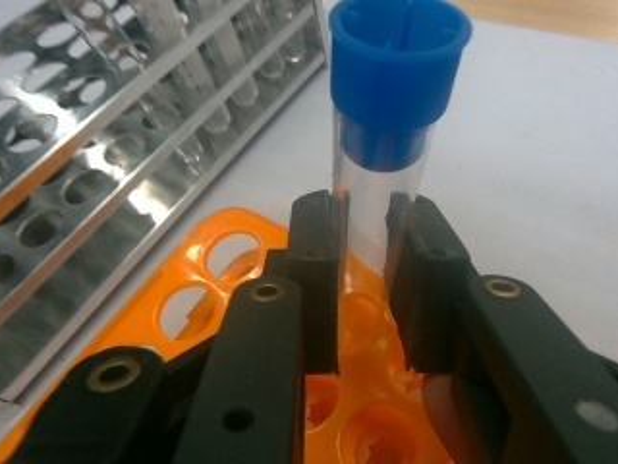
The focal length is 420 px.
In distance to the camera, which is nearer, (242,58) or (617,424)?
(617,424)

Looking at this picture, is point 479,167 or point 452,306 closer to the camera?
point 452,306

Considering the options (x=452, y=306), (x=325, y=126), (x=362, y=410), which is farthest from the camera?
(x=325, y=126)

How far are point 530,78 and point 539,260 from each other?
0.380 ft

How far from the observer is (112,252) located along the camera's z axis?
18.8cm

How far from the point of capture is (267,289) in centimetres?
7.7

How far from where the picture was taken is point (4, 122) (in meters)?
0.158

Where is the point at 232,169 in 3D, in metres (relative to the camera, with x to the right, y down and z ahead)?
(-0.040, -0.033, 0.226)

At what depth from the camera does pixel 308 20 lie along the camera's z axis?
0.752 feet

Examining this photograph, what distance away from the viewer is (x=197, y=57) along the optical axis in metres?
0.182

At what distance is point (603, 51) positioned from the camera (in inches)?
8.90

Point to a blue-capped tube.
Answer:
[385,182]

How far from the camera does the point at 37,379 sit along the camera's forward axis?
0.178 m

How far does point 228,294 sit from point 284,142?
0.419 feet

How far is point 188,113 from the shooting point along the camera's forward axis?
19.3cm

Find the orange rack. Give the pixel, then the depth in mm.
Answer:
(211, 281), 133 mm

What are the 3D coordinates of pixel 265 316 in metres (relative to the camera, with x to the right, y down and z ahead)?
(-0.007, 0.014, 0.069)

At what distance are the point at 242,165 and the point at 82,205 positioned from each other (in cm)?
8.3

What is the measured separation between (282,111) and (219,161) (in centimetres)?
5.2
